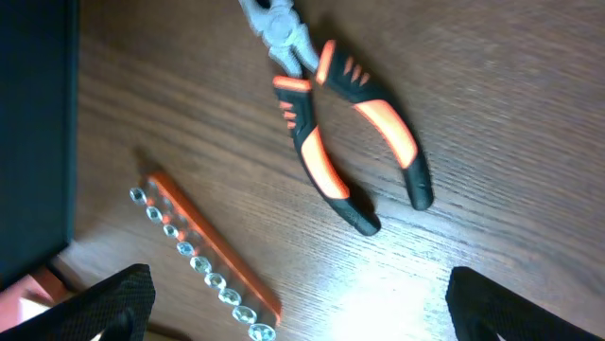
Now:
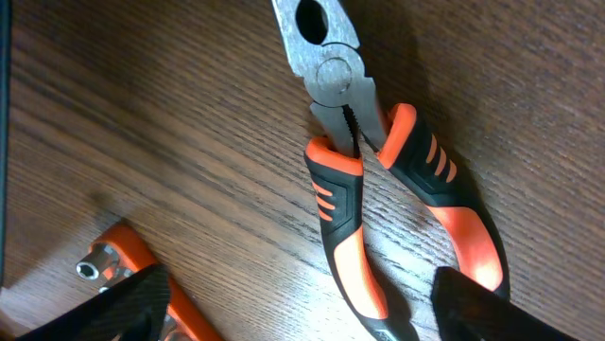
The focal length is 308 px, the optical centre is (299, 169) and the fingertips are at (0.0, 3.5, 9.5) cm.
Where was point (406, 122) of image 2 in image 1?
[329, 49]
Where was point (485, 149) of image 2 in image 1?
[394, 66]
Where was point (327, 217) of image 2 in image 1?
[292, 123]
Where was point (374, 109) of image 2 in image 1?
[310, 44]
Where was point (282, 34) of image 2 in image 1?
[246, 6]
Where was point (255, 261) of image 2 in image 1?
[254, 182]
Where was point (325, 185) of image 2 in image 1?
[287, 100]
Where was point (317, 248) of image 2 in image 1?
[296, 162]
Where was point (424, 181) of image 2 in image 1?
[349, 86]
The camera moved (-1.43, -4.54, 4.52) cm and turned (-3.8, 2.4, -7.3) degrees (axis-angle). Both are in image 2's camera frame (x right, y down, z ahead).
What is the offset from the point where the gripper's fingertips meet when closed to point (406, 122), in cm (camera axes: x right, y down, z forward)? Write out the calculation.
Same point in image 1: (329, 49)
Lens distortion: small
Corrected for the turn = (329, 49) rotated by (3.8, -2.4, 7.3) degrees = (333, 30)
Shift in y = 30 − 122 = -92 px
Pixels from centre = 30 − 169 = -139 px
Depth = (focal length × move down − pixels from centre × move ahead) ÷ shift = (308 × (-4.54) − (-139) × 4.52) ÷ (-92) = (-1398.32 − (-628.28)) ÷ (-92) = -770.04 ÷ (-92) = 8.4 cm
Right of the camera = (x − centre x) × depth ÷ focal length = (406 − 299) × 8.4 ÷ 308 = 2.9 cm
Down from the camera = (y − centre y) × depth ÷ focal length = (122 − 169) × 8.4 ÷ 308 = -1.3 cm
Offset = (right, down, depth) − fingertips = (2.9, -1.3, 8.4) − (0.0, 3.5, 9.5) = (2.9, -4.8, -1.1) cm
Is that point where the fingertips would close? no
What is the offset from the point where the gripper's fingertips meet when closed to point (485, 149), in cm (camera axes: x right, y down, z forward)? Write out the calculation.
Same point in image 1: (394, 66)
Lens distortion: small
Corrected for the turn = (394, 66) rotated by (3.8, -2.4, 7.3) degrees = (396, 57)
Shift in y = 57 − 149 = -92 px
Pixels from centre = 57 − 169 = -112 px
Depth = (focal length × move down − pixels from centre × move ahead) ÷ shift = (308 × (-4.54) − (-112) × 4.52) ÷ (-92) = (-1398.32 − (-506.24)) ÷ (-92) = -892.08 ÷ (-92) = 9.7 cm
Right of the camera = (x − centre x) × depth ÷ focal length = (485 − 299) × 9.7 ÷ 308 = 5.9 cm
Down from the camera = (y − centre y) × depth ÷ focal length = (149 − 169) × 9.7 ÷ 308 = -0.6 cm
Offset = (right, down, depth) − fingertips = (5.9, -0.6, 9.7) − (0.0, 3.5, 9.5) = (5.9, -4.1, 0.2) cm
Is that point where the fingertips would close? no
